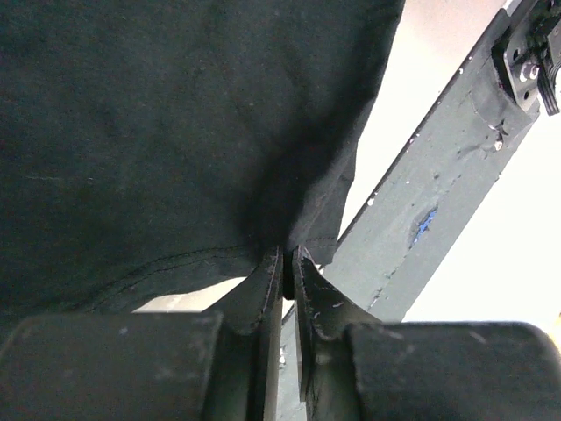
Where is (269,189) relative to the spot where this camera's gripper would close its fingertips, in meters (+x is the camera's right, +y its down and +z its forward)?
(-0.008, -0.029, 0.010)

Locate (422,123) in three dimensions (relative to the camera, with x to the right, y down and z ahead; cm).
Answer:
(8.6, -5.5, 21.5)

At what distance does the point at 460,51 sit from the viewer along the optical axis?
0.690 feet

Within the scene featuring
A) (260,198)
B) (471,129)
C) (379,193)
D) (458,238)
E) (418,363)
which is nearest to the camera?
(418,363)

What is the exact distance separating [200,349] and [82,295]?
0.12 metres

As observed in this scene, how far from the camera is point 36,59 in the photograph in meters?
0.10

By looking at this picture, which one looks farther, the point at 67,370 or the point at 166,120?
the point at 166,120

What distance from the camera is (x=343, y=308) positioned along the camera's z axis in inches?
3.21

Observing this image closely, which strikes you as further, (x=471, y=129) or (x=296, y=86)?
(x=471, y=129)

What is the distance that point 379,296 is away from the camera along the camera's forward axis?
0.822 feet

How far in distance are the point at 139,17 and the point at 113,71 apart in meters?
0.02

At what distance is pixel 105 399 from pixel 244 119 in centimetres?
12.8

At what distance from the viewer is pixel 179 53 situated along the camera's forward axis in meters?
0.12

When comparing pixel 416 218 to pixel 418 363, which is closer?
pixel 418 363

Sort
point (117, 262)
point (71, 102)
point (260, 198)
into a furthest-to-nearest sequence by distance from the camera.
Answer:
point (260, 198), point (117, 262), point (71, 102)

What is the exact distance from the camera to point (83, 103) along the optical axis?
112 mm

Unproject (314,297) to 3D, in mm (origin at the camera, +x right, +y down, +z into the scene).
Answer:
(8, 22, 89)

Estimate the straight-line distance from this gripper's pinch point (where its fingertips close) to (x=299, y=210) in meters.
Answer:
0.02

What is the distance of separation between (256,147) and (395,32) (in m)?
0.09

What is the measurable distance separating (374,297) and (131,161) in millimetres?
191

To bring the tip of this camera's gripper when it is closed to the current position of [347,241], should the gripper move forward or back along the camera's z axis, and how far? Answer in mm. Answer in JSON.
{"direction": "forward", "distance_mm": 66}

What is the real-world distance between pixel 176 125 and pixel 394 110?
0.416ft

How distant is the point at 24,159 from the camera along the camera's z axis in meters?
0.11

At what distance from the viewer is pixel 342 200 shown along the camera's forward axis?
0.19 metres

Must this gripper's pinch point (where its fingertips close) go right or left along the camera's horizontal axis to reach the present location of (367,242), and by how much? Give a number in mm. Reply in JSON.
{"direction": "right", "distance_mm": 53}

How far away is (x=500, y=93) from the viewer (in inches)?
9.64

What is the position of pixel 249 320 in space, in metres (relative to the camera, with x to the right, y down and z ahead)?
(-0.008, 0.023, 0.072)
